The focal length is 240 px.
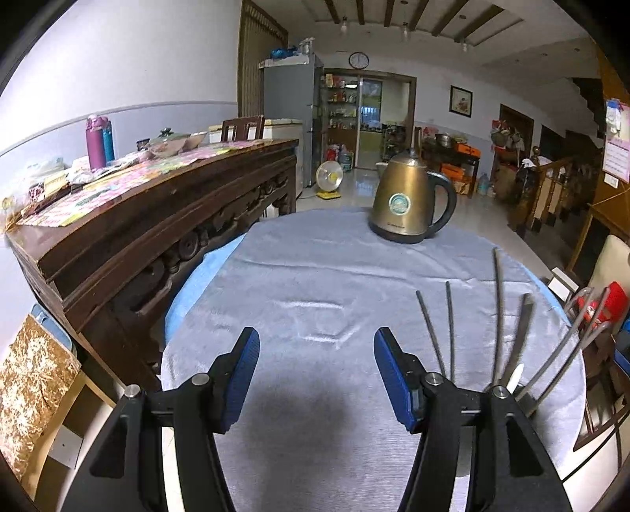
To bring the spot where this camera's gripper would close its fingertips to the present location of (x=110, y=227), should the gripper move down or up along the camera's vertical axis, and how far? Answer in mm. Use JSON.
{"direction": "up", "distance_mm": 92}

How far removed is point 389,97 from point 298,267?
15.927 feet

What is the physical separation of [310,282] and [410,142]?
464.9cm

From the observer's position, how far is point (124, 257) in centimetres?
26.5

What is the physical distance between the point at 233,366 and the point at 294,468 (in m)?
0.193

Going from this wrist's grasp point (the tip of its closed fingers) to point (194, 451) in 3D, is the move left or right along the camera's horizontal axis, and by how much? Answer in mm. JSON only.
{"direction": "left", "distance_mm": 31}

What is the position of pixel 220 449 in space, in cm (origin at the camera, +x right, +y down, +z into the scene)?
(-10.1, 19.2, 19.2)

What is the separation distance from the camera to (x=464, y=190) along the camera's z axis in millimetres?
3469

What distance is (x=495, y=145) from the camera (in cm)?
330.7

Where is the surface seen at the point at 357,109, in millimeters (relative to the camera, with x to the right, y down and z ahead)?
(820, -3086, 3859)

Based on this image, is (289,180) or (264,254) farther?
(289,180)

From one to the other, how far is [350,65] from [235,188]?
4.579 m

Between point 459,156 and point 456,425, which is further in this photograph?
point 459,156

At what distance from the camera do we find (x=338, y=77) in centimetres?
353.1

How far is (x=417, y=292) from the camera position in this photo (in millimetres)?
418

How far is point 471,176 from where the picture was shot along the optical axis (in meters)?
3.358

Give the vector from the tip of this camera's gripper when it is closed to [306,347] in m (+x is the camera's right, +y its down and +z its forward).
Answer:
(-0.011, 0.071, 0.187)

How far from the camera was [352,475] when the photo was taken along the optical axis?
176mm

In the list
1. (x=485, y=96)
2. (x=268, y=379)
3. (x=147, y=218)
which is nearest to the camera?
(x=268, y=379)

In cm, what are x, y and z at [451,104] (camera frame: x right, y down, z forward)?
(258.3, -312.8, 321.4)

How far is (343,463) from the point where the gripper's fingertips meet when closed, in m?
0.176

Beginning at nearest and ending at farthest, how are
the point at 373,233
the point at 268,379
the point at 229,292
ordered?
the point at 268,379 → the point at 229,292 → the point at 373,233

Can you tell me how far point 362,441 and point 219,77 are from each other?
2.562 metres

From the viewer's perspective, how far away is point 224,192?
1.665ft

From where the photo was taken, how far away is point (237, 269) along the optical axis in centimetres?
45.7

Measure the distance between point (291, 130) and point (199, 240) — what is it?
1.935 meters

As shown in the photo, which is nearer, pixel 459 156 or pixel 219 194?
pixel 219 194
